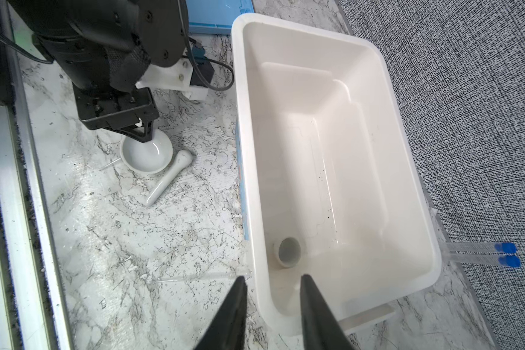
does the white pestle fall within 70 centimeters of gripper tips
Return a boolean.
true

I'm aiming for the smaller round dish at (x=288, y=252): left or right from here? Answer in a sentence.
To bring the tool in line with the smaller round dish, nudge it right.

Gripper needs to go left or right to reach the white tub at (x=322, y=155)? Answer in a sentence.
With the gripper as reference, the white tub sits to the right.

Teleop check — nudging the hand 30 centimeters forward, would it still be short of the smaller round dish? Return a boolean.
false

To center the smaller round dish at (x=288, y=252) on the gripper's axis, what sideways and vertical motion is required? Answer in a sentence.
To line the gripper up with the smaller round dish at (x=288, y=252) in its own frame, it should move 2.5 centimeters right and 16.8 centimeters down.

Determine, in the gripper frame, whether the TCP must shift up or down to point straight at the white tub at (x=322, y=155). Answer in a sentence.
For pointing at the white tub at (x=322, y=155), the required vertical shift in the tool frame is down.

